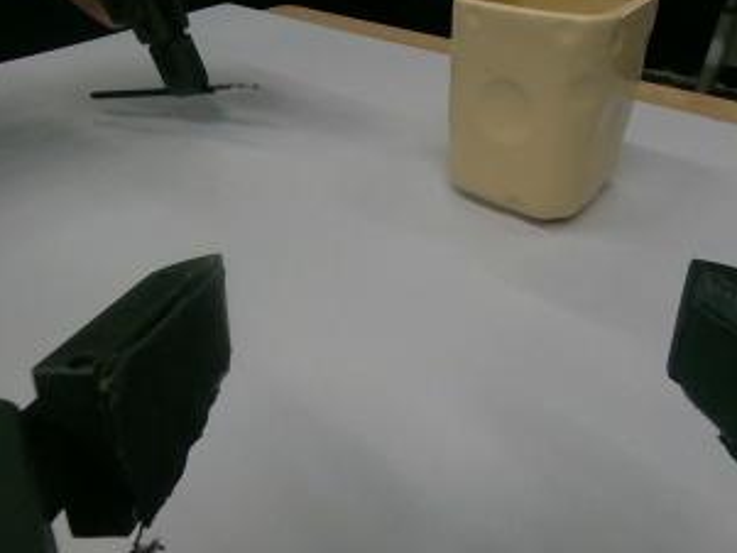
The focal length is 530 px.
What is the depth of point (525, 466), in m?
0.187
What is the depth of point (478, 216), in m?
0.305
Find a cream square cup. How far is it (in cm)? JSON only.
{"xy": [549, 25], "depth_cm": 22.8}
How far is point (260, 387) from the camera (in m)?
0.217
